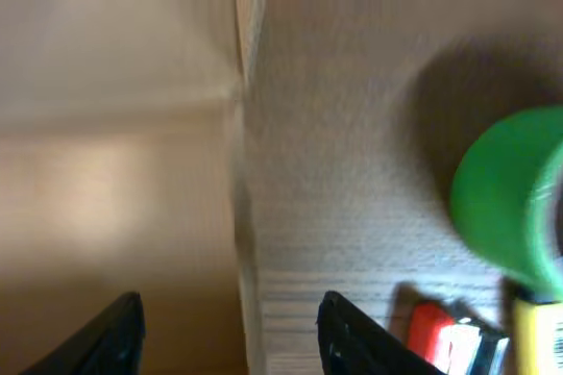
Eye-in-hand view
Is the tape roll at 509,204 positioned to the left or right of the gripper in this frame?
right
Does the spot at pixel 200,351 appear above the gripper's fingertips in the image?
no
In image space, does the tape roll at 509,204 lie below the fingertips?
no
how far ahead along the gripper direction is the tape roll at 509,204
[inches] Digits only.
2.0
